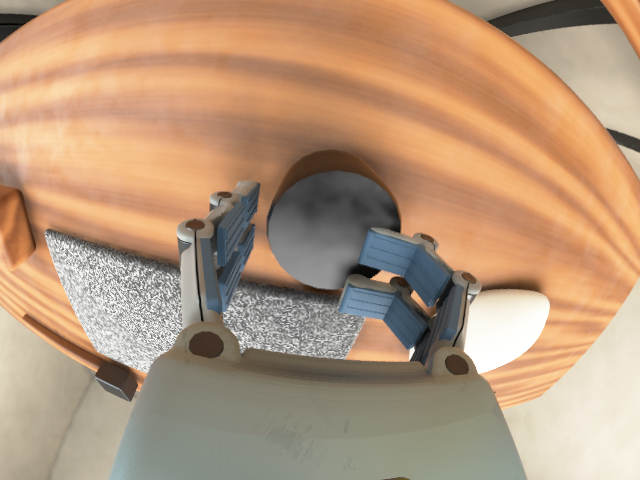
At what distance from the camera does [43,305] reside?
23.8 centimetres

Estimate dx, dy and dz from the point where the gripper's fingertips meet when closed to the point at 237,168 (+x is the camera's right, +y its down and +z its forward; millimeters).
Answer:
(-52, -47, 6)

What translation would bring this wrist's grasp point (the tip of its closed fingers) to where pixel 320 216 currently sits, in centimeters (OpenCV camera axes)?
(0.1, -1.1, -3.1)

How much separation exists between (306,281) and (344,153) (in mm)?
76

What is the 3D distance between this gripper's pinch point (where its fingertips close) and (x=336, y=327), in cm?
9.8

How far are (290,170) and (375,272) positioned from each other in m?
0.07

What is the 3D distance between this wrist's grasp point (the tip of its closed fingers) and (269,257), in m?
0.06

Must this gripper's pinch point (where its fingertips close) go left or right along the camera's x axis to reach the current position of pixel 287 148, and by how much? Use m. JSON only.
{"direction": "left", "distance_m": 0.019}

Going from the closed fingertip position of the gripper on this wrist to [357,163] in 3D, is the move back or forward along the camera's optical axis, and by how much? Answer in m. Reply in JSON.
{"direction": "back", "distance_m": 0.026}

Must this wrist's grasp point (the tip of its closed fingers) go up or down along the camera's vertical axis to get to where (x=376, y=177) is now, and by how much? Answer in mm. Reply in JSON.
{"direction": "up", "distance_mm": 29}

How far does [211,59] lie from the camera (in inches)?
4.67

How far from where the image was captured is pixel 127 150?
142mm

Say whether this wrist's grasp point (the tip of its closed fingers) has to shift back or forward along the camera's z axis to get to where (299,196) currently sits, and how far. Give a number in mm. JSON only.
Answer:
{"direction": "back", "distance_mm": 36}

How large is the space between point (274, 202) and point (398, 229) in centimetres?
6.2

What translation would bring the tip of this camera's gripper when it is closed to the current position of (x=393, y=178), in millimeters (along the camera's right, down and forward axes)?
(50, -41, 11)

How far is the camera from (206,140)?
145 millimetres

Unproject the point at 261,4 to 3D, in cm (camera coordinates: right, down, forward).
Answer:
(-3.5, -14.1, 10.3)

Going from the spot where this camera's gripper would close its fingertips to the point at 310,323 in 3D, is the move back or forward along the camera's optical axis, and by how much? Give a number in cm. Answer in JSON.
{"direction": "forward", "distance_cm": 5.8}

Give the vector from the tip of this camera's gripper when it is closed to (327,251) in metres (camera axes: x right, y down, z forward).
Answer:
(0.005, 0.005, -0.021)

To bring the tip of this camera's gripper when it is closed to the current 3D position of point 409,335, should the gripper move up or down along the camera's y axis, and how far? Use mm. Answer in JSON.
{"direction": "down", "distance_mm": 47}
